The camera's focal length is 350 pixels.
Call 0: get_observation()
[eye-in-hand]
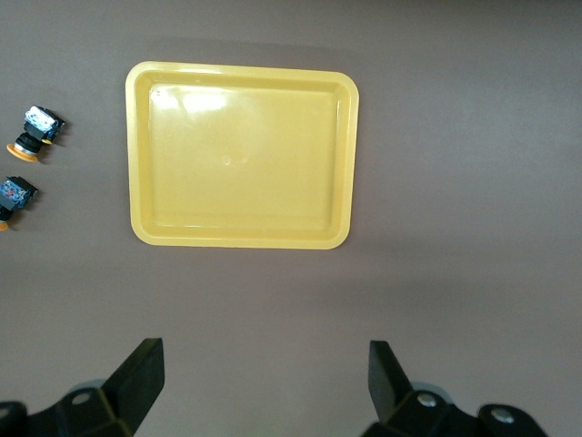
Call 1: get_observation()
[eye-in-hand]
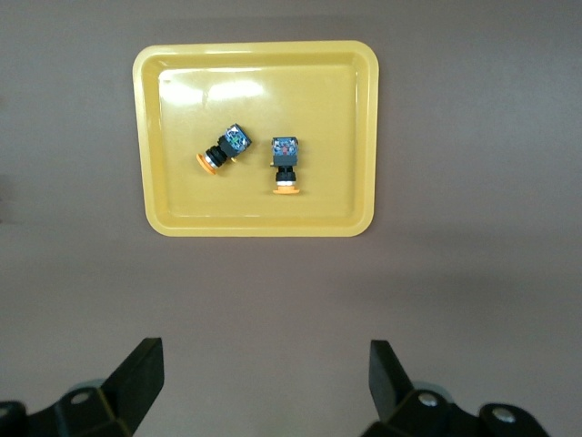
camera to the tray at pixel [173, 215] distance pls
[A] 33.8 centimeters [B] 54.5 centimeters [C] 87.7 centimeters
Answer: [B]
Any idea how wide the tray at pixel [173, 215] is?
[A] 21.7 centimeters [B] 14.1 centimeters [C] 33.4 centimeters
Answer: [C]
